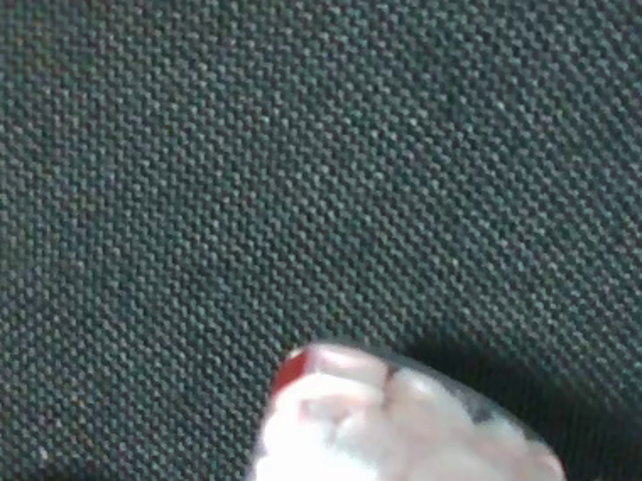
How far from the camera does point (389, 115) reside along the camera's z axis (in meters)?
0.154

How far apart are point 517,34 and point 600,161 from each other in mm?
23

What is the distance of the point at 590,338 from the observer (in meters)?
0.159

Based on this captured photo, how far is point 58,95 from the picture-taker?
157 mm

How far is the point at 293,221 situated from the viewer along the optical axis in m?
0.158

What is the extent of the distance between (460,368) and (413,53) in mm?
50

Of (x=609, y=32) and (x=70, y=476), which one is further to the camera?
(x=70, y=476)

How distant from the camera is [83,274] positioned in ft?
0.532

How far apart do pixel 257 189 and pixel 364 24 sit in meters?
0.029

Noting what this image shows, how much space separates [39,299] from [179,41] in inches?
1.82

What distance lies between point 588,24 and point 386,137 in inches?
1.32

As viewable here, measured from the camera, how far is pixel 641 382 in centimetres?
16.0

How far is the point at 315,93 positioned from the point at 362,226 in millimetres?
21

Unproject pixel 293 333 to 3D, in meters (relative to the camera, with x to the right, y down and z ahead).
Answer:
(-0.004, 0.015, 0.162)

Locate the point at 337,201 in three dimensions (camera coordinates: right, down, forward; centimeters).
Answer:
(0.2, -0.6, 15.7)

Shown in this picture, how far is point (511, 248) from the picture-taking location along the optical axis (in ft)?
0.514

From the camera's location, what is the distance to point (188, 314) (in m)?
0.163

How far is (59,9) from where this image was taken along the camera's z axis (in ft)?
0.506

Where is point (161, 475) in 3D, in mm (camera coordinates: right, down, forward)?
(-26, 39, 169)

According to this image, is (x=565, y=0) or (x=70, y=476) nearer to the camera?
(x=565, y=0)
